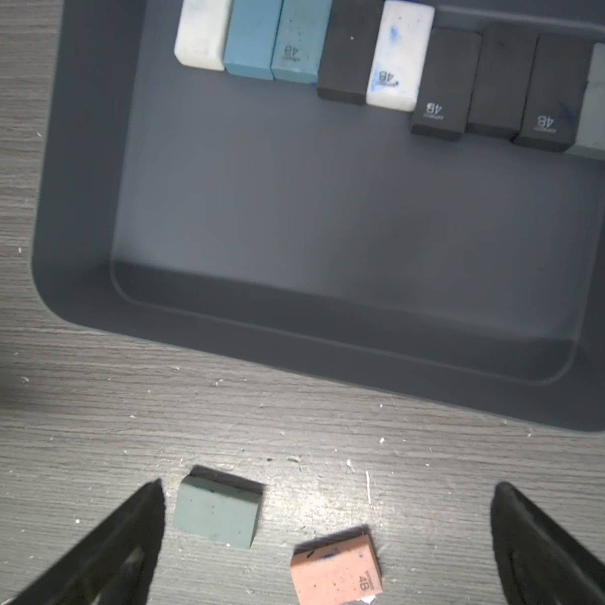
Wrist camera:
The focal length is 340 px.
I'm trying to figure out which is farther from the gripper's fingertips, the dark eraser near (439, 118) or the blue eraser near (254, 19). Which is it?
blue eraser
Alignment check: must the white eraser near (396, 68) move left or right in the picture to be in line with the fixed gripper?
left
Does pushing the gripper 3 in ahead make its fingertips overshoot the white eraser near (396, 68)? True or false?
False.
